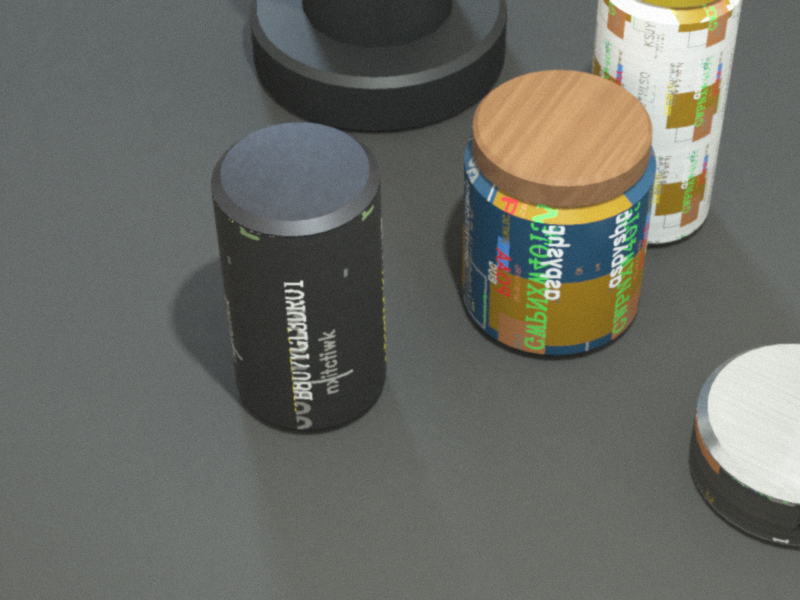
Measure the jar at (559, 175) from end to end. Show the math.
Physical size ≈ 12.3 cm
Edge pixels: (556, 354), (561, 70)
Apparent size = √((561 − 556)² + (354 − 70)²) = 284 px
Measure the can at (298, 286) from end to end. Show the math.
Physical size ≈ 13.3 cm
Edge pixels: (294, 122), (303, 430)
Apparent size = √((303 − 294)² + (430 − 122)²) = 308 px
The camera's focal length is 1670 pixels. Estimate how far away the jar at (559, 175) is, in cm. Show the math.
Distance from the camera = focal length × physical size ÷ apparent size = 1670 × 12.3 ÷ 284 = 72.3 cm
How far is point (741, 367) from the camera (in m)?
0.689
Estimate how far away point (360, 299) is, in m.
0.667
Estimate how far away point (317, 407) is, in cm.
69.9
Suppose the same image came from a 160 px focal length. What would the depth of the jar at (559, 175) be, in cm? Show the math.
Distance from the camera = focal length × physical size ÷ apparent size = 160 × 12.3 ÷ 284 = 6.9 cm
